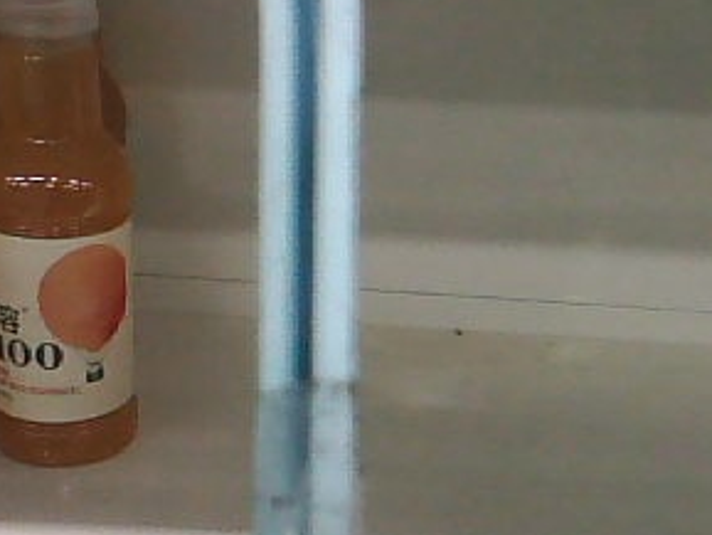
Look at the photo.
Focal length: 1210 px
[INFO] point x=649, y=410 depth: 59.9 cm
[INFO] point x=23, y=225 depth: 48.5 cm
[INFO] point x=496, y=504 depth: 51.1 cm
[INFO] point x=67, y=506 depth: 47.8 cm
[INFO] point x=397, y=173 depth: 65.0 cm
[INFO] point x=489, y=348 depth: 64.4 cm
